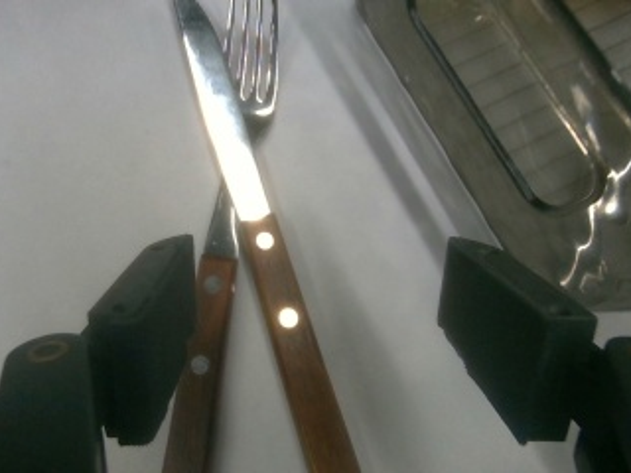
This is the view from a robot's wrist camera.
Operator: From where this photo was taken, how far away is the knife handle at x=292, y=326?
Robot: 6 inches
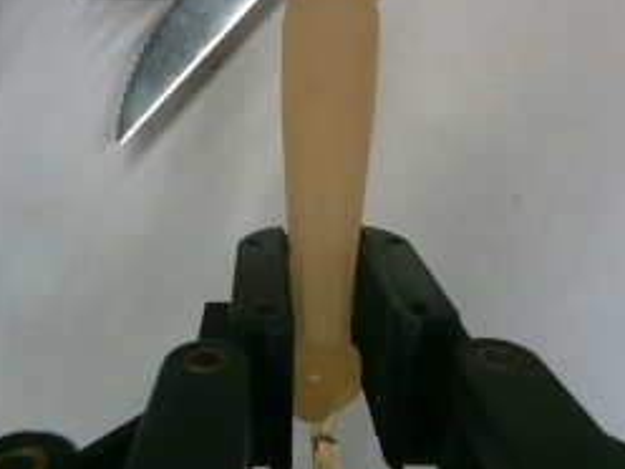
Operator: From where this photo was taken, how far away is the knife at x=212, y=18?
Robot: 5 inches
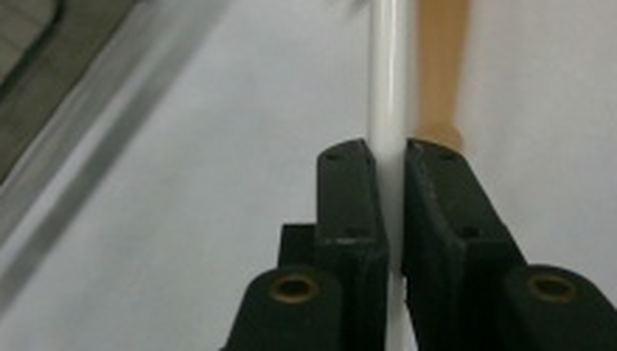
Operator: From where this photo was taken, how far away is the spot at pixel x=607, y=82?
Robot: 7 inches
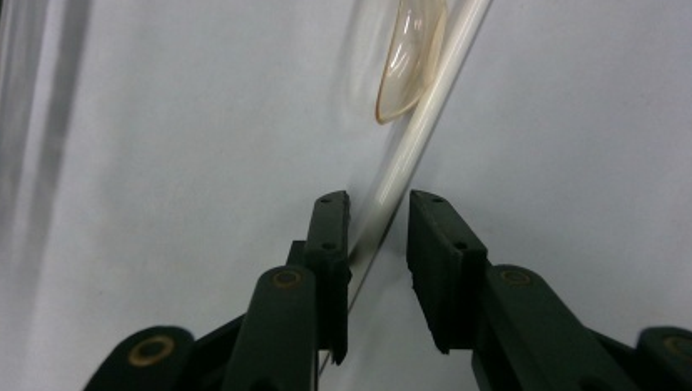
Operator: From where this photo was taken, how far away is the white chopstick at x=413, y=141?
Robot: 4 inches
